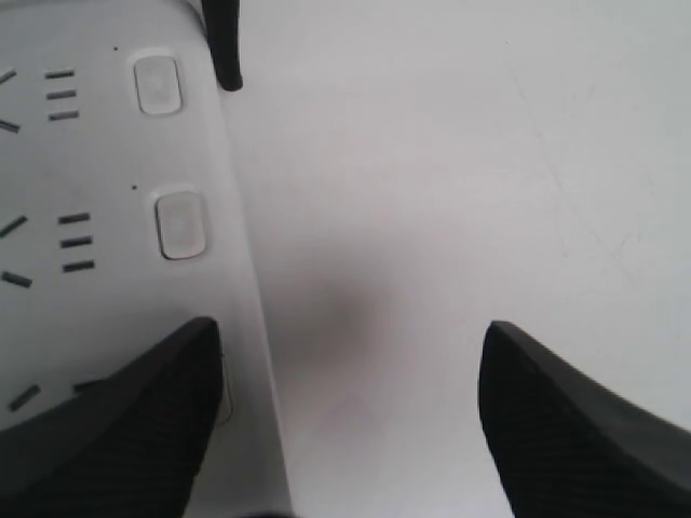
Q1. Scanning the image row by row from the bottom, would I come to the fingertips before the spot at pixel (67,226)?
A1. Yes.

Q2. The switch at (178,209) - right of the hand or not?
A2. No

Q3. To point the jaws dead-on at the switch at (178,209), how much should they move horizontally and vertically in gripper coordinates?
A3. It's 4.4 cm to the left and 3.2 cm up.

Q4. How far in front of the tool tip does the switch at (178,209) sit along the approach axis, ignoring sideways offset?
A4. About 3.0 cm, forward only.

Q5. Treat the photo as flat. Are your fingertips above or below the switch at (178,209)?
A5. The fingertips appear below the switch at (178,209) in the photo.

